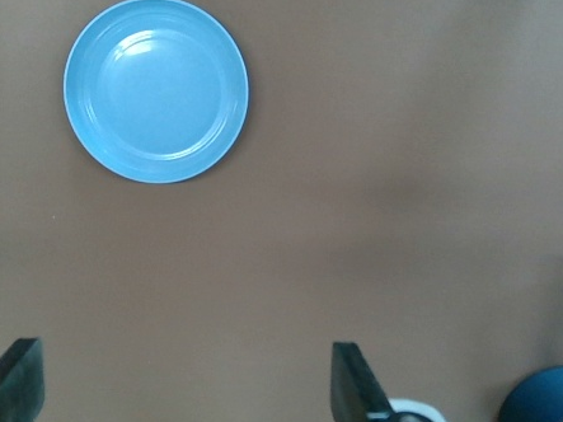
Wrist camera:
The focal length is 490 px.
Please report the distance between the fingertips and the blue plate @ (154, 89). About 16.6 inches from the blue plate @ (154, 89).
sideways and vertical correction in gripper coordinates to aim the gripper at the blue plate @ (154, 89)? It's 2.5 inches to the left and 4.3 inches up in the gripper's frame.
